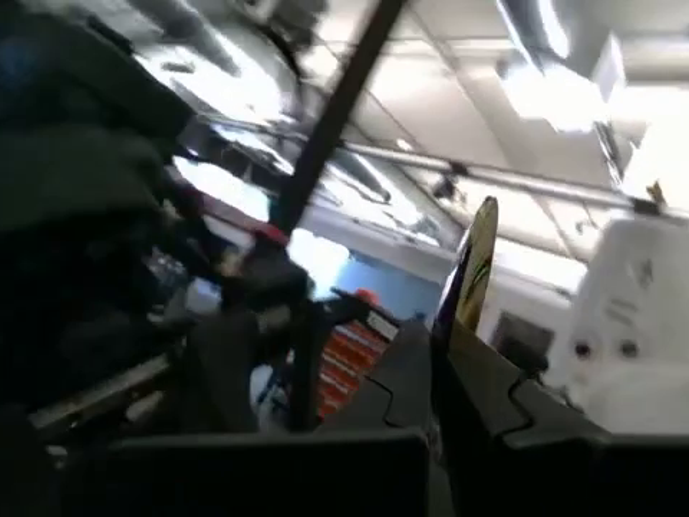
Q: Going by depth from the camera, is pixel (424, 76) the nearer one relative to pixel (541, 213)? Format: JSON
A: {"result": true}
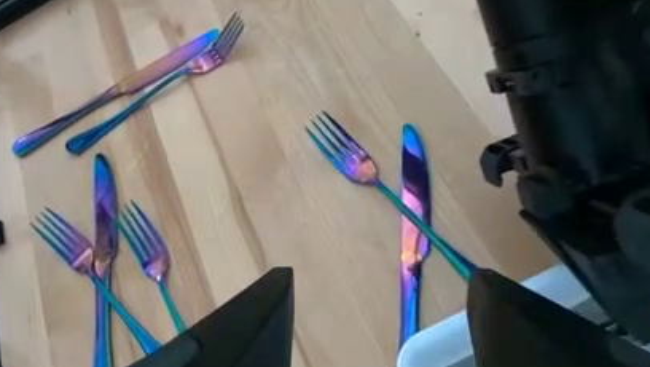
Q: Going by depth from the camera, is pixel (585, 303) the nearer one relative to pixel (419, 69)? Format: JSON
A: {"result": true}
